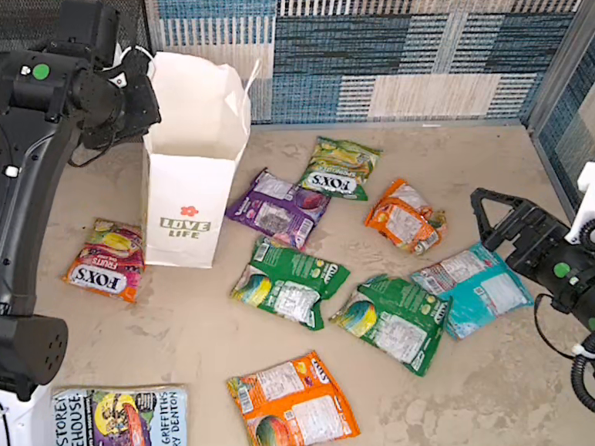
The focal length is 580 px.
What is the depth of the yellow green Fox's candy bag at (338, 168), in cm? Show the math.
Endpoints: (310, 158), (367, 177)
True size ≈ 11.7 cm
Size in pixels = √((367 - 310)² + (177 - 158)²) = 60 px
Distance from the camera = focal length · true size / size in pixels = 580 · 11.7 / 60 = 113.1 cm
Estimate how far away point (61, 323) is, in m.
0.564
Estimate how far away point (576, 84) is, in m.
1.147
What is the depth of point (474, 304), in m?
0.948
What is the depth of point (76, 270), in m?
0.984
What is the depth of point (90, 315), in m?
0.967
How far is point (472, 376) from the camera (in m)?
0.900
